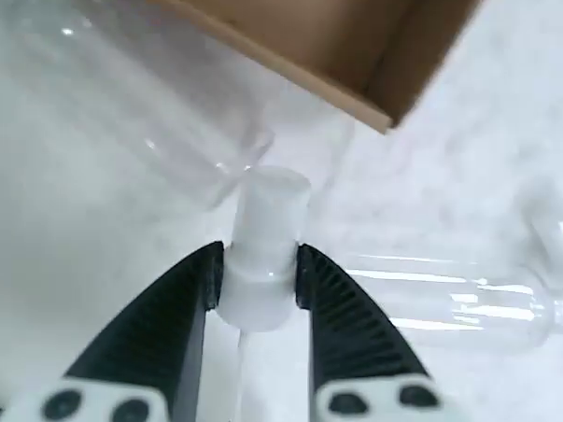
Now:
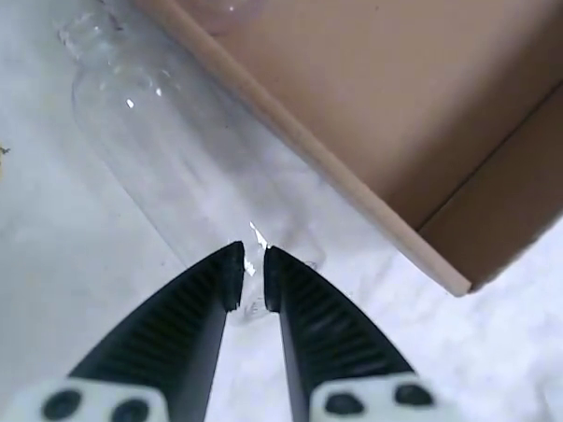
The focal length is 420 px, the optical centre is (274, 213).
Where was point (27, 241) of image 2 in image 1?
[28, 185]
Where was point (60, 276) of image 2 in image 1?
[65, 208]
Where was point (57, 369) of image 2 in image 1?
[91, 282]
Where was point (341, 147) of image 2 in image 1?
[271, 22]
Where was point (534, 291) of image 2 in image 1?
[499, 118]
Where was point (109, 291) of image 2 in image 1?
[109, 211]
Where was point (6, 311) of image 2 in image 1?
[34, 246]
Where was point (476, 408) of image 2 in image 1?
[461, 241]
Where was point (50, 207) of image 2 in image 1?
[35, 151]
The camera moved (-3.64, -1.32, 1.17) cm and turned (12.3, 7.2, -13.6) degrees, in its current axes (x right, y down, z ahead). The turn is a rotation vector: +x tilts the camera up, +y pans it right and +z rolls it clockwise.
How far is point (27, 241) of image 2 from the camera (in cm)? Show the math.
Same point in image 1: (28, 185)
Lens distortion: small
With the camera's turn undone = (28, 185) rotated by (-12.3, -7.2, 13.6) degrees = (-43, 208)
Disparity in x = -43 - 27 = -70 px
Pixels from centre = -43 - 274 = -317 px
Depth = (focal length * move right - pixels from centre * move ahead) / disparity = (420 * (-3.64) - (-317) * 1.17) / (-70) = (-1528.8 - (-370.89)) / (-70) = -1157.91 / (-70) = 16.5 cm
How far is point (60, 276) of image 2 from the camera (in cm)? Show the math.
Same point in image 1: (65, 208)
Lens distortion: small
With the camera's turn undone = (65, 208) rotated by (-12.3, -7.2, 13.6) degrees = (-11, 241)
Disparity in x = -11 - 60 = -71 px
Pixels from centre = -11 - 274 = -285 px
Depth = (focal length * move right - pixels from centre * move ahead) / disparity = (420 * (-3.64) - (-285) * 1.17) / (-71) = (-1528.8 - (-333.45)) / (-71) = -1195.35 / (-71) = 16.8 cm
